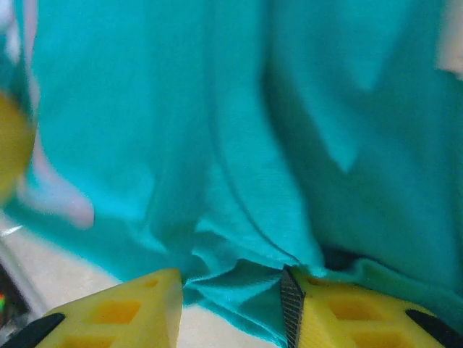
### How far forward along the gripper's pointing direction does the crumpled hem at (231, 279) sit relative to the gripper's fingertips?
The crumpled hem at (231, 279): 0.008 metres.

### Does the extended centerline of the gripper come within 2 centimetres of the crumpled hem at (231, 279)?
yes

